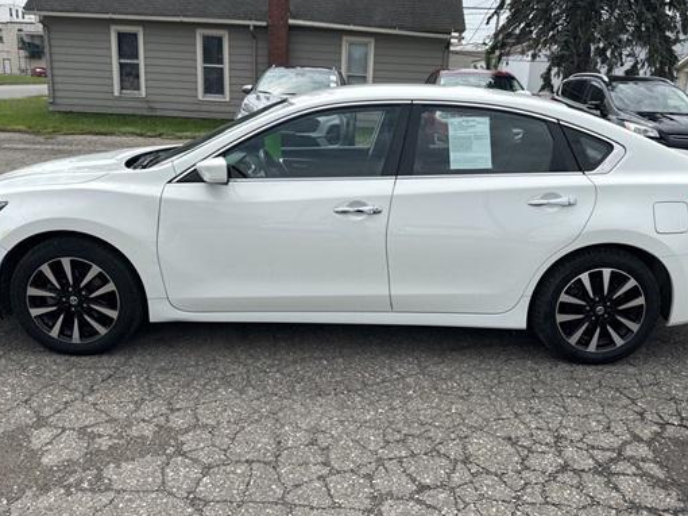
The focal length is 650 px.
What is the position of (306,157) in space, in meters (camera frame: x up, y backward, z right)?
(0.58, -3.71, -0.21)

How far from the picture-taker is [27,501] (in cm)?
258

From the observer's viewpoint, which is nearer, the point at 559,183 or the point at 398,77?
the point at 559,183

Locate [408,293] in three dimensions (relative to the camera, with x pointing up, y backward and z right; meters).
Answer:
(-0.20, -3.66, 0.36)

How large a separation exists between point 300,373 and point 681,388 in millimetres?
2137

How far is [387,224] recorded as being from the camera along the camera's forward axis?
354 cm

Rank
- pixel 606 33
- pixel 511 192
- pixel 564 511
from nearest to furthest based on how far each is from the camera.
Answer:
pixel 564 511, pixel 511 192, pixel 606 33

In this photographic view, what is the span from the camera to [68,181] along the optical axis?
373 centimetres

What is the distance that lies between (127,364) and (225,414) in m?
0.83

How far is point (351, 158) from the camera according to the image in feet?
12.1

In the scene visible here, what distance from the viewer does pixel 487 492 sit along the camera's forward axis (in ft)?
8.79

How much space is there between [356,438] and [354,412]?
0.77ft

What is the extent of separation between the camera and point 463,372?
3714mm

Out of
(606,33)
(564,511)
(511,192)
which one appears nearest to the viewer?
(564,511)

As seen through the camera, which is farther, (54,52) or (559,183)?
(54,52)

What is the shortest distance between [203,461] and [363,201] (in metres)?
1.56

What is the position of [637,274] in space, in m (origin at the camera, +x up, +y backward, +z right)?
(-0.10, -3.64, 1.66)

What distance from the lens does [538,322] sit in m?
3.75

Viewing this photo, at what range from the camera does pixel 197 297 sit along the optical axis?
368 cm

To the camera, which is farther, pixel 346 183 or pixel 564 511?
pixel 346 183

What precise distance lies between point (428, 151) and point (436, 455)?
5.46 feet

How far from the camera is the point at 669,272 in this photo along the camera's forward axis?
3.64 m

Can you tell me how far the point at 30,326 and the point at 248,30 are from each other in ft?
50.1
